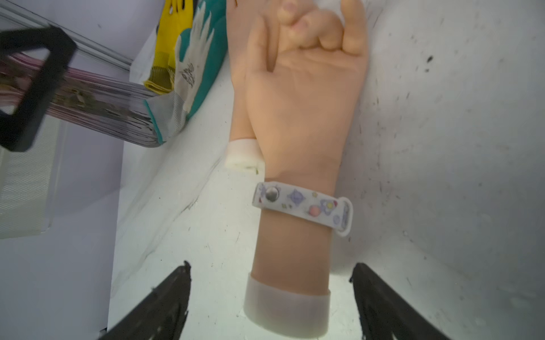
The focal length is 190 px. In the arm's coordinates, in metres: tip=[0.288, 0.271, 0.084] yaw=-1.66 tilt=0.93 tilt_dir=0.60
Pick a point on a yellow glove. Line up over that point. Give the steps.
Yellow glove: pixel (176, 17)
Spot straight below the gripper: (281, 270)
Gap right in the image: about -0.252 m
Gap up in the image: about 0.349 m
Image right, in the arm's axes = (cos(yaw), sin(yaw)) = (cos(-1.66), sin(-1.66)) = (-0.089, -0.996)
Image up, in the arm's axes = (-sin(yaw), cos(yaw)) = (0.996, -0.089)
Move = gap right * image right + gap up * image up = -0.252 * (-0.089, -0.996) + 0.349 * (0.996, -0.089) = (0.370, 0.220) m
Goal = tip + move = (0.288, 0.271) + (0.370, 0.220) = (0.658, 0.491) m
Length of the move = sqrt(0.370^2 + 0.220^2) = 0.430 m
Lined up before the move (within 0.02 m)? 0.430 >= 0.02, so no
